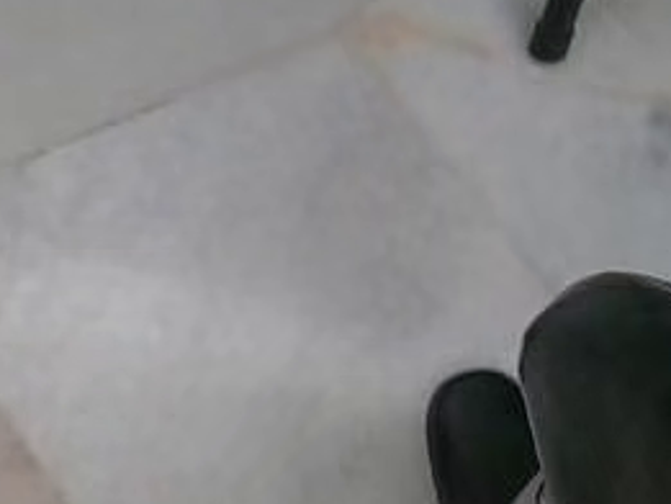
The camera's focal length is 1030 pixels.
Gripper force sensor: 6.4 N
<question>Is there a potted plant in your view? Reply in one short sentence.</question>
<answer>No, there is no potted plant in view.</answer>
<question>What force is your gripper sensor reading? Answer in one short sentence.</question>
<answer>The gripper force sensor reads 6.4 N.</answer>
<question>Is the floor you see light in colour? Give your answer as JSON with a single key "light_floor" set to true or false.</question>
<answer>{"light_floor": true}</answer>
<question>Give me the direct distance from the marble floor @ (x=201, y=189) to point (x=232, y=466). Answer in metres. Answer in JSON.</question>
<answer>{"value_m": 0.160}</answer>
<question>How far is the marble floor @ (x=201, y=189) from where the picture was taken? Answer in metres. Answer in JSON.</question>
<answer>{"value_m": 0.599}</answer>
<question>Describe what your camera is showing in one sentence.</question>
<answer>A blurry view of a pale grey tiled or stone floor, with two dark rounded shapes at the lower right and the end of a thin black object at the top right.</answer>
